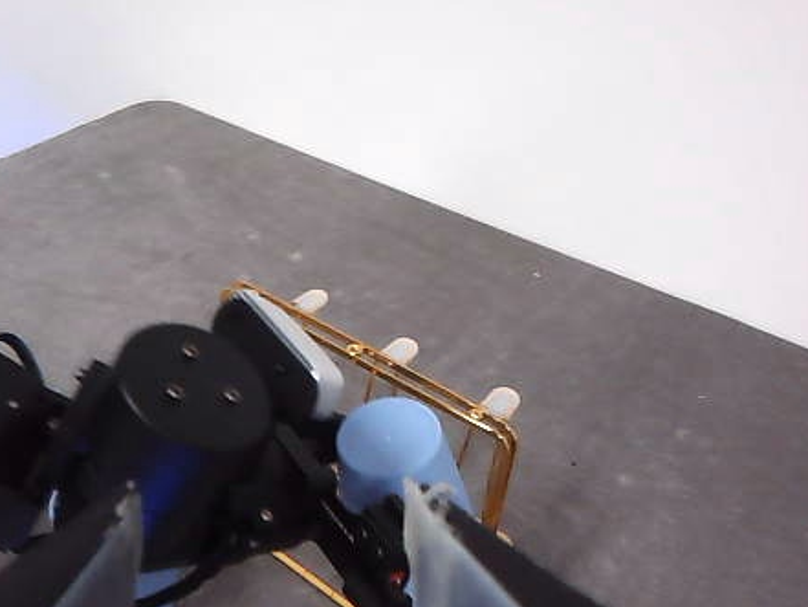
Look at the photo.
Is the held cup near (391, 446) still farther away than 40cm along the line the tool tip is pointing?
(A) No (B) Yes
A

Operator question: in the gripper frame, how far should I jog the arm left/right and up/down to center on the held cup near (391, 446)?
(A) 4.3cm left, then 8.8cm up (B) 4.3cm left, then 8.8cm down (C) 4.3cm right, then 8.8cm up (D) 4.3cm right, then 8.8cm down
D

